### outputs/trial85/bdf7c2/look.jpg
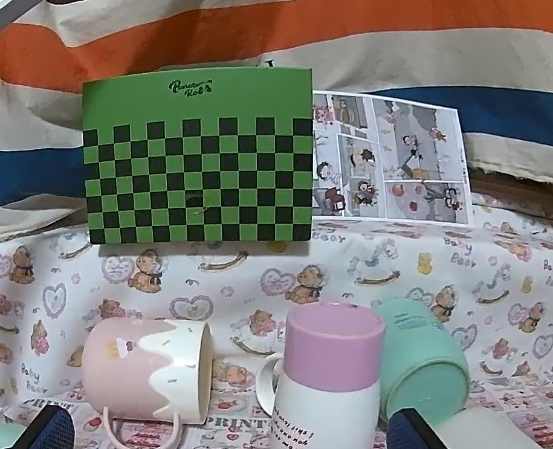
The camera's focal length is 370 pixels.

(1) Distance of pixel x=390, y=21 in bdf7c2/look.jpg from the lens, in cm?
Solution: 40.2 centimeters
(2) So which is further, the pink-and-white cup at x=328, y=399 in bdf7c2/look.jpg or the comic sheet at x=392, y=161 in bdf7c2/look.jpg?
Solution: the comic sheet
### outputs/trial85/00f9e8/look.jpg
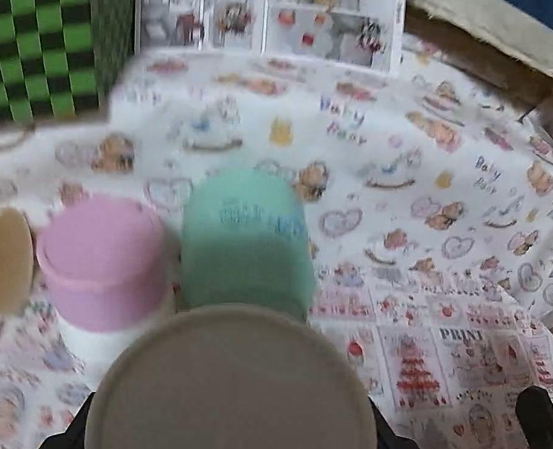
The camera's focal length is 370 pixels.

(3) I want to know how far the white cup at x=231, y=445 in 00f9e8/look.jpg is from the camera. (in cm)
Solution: 7.8 centimeters
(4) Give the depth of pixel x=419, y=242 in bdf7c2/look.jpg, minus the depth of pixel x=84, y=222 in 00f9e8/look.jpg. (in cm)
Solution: 14.3 centimeters
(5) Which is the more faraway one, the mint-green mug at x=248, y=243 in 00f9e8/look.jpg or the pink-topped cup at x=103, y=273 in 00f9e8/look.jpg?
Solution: the mint-green mug
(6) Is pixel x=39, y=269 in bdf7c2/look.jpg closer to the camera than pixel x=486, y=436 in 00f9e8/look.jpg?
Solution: no
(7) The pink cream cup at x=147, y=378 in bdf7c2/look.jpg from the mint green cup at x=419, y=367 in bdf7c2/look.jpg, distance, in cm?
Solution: 19.1 centimeters
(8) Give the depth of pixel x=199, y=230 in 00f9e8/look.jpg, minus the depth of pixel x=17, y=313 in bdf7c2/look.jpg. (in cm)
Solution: -7.0 centimeters
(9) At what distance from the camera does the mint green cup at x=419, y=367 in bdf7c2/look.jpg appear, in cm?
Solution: 23.2 centimeters
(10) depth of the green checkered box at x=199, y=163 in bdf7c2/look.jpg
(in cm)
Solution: 26.6 centimeters
